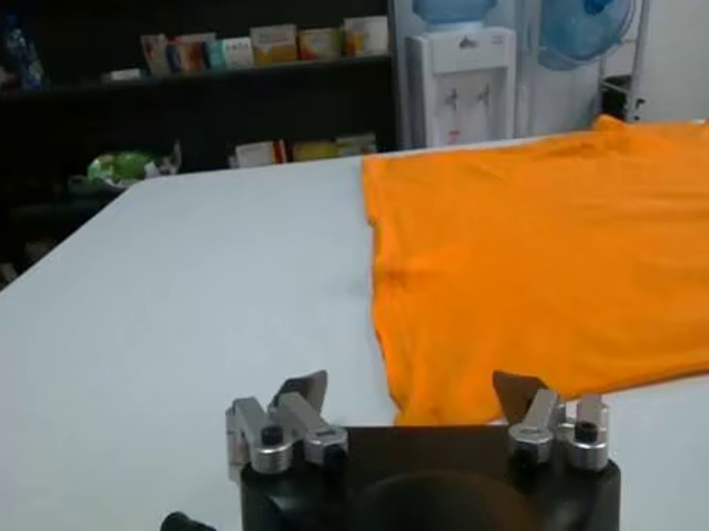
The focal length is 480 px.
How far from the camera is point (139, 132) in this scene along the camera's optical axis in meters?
1.832

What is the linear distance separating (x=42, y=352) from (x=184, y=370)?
0.113 m

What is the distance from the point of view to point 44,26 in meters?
1.690

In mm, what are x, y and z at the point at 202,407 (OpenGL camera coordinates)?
(-82, -77, -264)

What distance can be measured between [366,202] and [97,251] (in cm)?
26.4

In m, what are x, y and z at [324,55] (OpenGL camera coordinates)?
(-0.101, 0.720, -1.643)

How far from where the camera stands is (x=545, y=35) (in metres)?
1.422

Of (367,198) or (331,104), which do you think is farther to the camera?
(331,104)

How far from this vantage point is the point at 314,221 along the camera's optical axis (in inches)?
18.63

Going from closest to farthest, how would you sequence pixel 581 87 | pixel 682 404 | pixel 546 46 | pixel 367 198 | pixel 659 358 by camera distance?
1. pixel 682 404
2. pixel 659 358
3. pixel 367 198
4. pixel 546 46
5. pixel 581 87

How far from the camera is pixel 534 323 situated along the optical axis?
28.4 centimetres

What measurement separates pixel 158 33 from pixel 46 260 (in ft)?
4.960

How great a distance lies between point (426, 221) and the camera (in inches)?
17.09

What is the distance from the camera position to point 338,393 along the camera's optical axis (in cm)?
25.9

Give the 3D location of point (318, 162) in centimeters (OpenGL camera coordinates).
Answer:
(-4.7, 13.9, -65.0)

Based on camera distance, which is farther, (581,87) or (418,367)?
(581,87)

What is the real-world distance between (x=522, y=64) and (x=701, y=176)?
130.6 centimetres

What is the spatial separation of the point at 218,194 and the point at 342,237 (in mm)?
224

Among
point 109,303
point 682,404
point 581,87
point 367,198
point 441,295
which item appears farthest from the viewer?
point 581,87

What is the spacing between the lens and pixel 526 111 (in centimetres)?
169.4

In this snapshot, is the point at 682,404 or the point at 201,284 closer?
the point at 682,404

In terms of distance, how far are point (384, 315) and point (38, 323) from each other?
10.26 inches

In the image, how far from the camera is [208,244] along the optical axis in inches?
18.05
